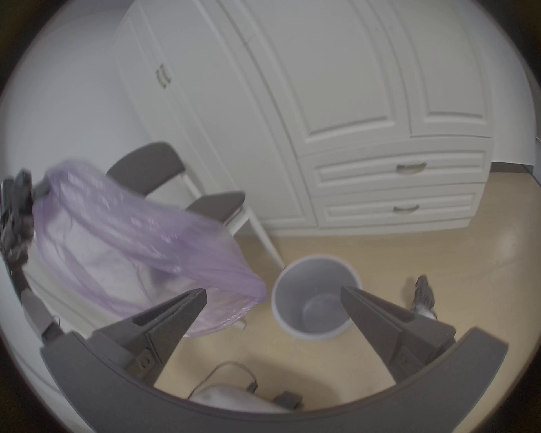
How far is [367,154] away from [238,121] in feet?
1.554

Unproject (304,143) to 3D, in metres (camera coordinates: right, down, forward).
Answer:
(0.117, -0.255, 0.465)

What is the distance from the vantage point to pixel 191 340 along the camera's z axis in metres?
0.538

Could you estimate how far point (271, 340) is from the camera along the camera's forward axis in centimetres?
45.4

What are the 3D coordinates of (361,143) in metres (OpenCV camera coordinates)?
(0.289, -0.236, 0.389)

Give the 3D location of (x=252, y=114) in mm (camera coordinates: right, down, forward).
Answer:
(-62, -363, 450)

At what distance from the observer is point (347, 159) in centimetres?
44.4

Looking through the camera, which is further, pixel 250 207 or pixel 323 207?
pixel 250 207

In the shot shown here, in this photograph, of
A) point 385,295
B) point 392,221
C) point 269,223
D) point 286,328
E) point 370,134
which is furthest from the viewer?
point 269,223

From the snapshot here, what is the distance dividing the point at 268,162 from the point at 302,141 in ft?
0.535

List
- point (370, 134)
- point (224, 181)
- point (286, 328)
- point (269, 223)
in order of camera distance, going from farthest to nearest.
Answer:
point (269, 223) → point (224, 181) → point (370, 134) → point (286, 328)

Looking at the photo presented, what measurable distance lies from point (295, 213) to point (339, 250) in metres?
0.281

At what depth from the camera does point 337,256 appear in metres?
0.627

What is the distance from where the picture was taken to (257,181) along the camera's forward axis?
0.656m

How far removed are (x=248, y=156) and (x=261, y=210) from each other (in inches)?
11.88

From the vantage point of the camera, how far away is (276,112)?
421 millimetres

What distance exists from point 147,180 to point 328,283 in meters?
0.827

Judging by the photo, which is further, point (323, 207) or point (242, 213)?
point (323, 207)

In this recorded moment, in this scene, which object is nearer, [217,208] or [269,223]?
[217,208]

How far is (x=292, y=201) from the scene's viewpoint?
2.172 ft

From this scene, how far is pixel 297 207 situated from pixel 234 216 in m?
0.316

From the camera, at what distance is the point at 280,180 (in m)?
0.609

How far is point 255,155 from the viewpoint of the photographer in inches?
22.30
